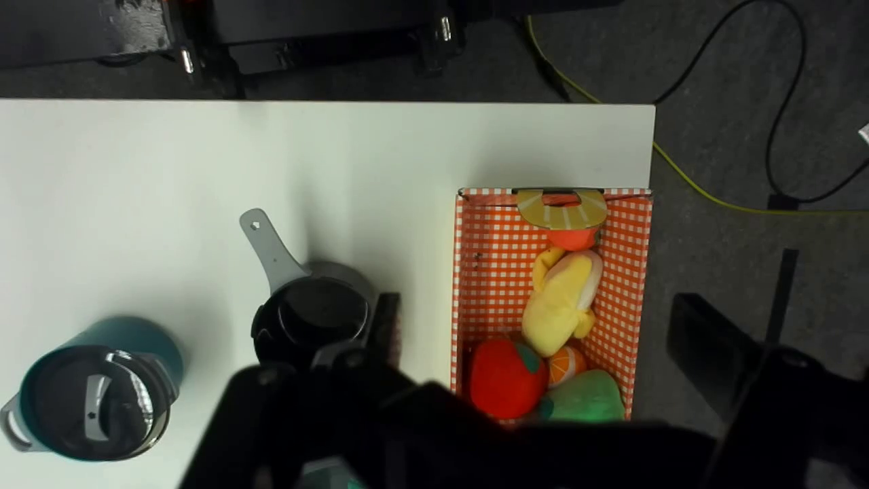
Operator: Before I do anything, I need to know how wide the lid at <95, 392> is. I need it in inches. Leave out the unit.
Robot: 4.9
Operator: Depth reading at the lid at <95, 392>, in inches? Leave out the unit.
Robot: 16.6
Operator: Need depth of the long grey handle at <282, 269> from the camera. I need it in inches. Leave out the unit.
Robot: 17.4
